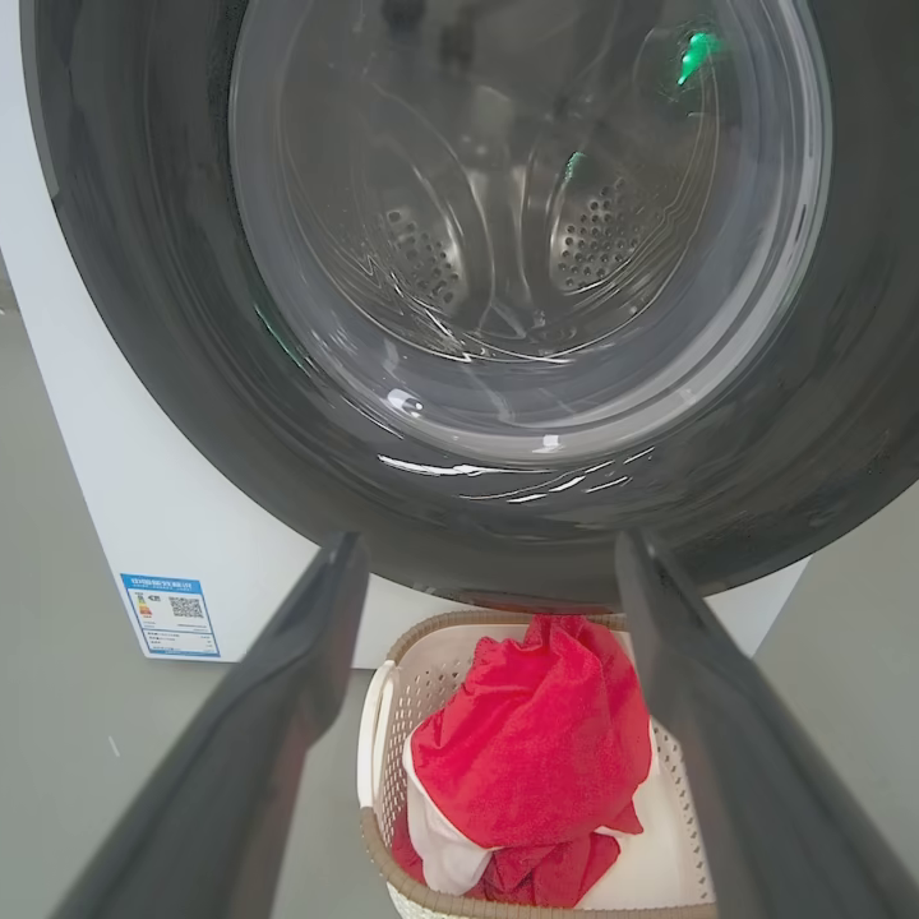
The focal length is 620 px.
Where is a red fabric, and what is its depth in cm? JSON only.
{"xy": [534, 744], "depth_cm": 44.5}
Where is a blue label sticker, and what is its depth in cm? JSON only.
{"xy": [165, 597], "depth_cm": 56.8}
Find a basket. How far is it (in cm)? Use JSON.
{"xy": [409, 684], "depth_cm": 52.2}
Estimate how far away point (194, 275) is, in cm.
34.5
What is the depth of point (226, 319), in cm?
35.8
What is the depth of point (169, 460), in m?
0.481
